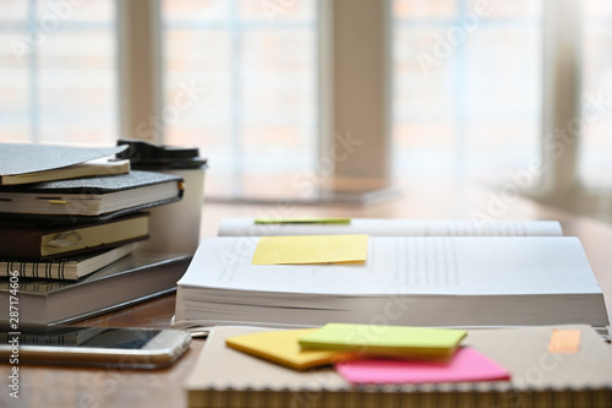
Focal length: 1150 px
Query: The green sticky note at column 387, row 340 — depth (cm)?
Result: 61.0 cm
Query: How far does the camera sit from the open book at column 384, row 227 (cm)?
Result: 82.3 cm
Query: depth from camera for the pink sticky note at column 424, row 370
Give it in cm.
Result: 58.4 cm
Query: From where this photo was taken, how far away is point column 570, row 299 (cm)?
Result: 68.5 cm
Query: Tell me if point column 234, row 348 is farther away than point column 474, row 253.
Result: nope
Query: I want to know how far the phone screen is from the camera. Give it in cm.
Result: 66.5 cm
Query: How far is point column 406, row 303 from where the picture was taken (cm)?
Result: 69.1 cm
